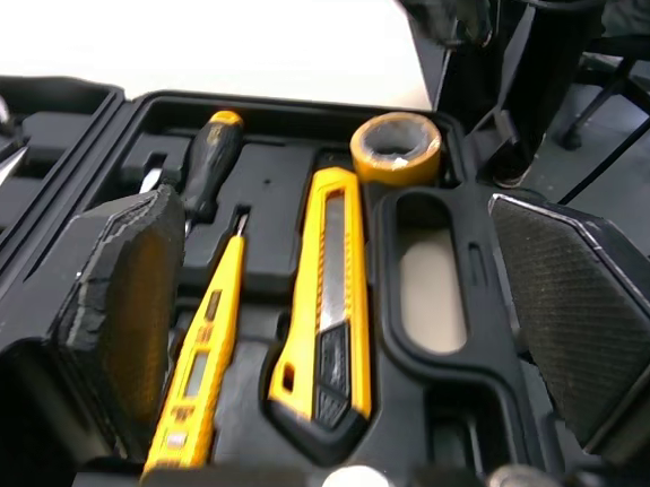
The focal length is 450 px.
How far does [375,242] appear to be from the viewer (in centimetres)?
20.3

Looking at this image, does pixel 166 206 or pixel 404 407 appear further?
pixel 404 407

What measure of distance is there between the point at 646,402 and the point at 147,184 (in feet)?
0.721

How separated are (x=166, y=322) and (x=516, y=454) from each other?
119 mm

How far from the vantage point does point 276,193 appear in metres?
0.225

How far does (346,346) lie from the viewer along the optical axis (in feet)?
0.556

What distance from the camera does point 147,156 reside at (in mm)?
236

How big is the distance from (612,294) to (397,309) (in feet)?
0.376

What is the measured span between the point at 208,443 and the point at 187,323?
55 millimetres

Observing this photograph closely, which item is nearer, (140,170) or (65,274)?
(65,274)

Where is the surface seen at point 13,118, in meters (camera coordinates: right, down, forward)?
(-0.177, -0.071, 0.243)

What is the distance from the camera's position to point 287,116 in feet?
0.853

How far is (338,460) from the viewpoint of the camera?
0.144m

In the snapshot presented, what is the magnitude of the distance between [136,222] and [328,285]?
126 millimetres

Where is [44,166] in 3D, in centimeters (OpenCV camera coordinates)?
(-14.8, -4.1, 22.8)

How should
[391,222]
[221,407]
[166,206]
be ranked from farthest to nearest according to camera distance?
[391,222], [221,407], [166,206]

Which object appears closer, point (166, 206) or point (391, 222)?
point (166, 206)

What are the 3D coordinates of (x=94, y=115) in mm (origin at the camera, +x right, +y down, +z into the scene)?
(-129, -71, 241)

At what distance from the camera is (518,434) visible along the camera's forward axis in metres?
0.144

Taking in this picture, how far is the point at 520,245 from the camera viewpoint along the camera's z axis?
90 millimetres

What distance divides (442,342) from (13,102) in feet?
0.939

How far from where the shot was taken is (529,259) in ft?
0.285

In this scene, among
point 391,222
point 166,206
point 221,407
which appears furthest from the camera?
point 391,222
